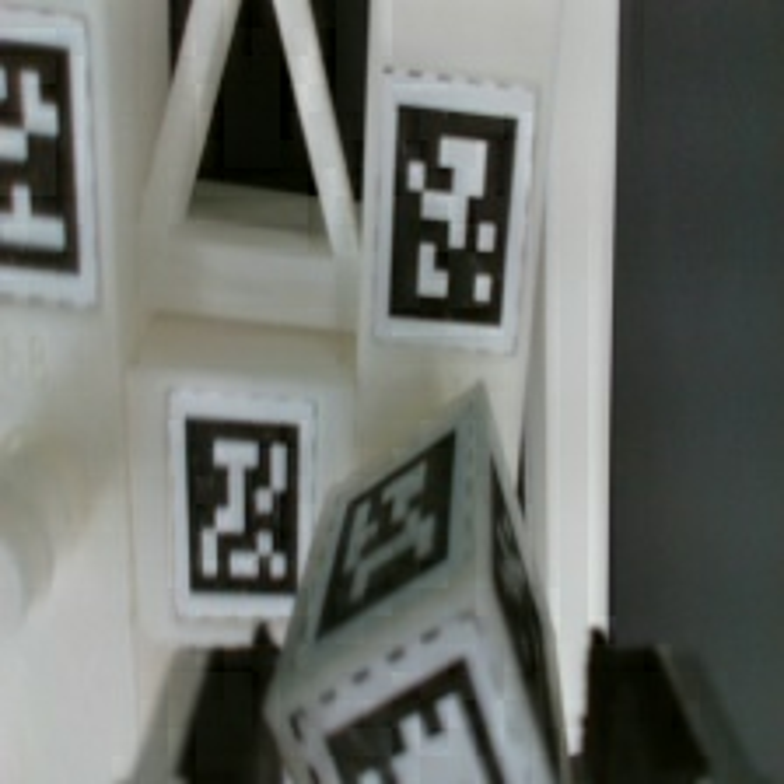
Input: If the picture were gradually cropped from its left side, which of the black-and-white marker tag near column 243, row 467 or the white tagged block near column 418, row 649 would survive longer? Answer in JSON.
Output: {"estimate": "the white tagged block"}
Input: If this photo were printed on thin paper and held up to a light, would the white tagged block near column 418, row 649 look to the left or right of the black-and-white marker tag near column 243, row 467 when seen from the back? Answer in JSON.
Output: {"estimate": "left"}
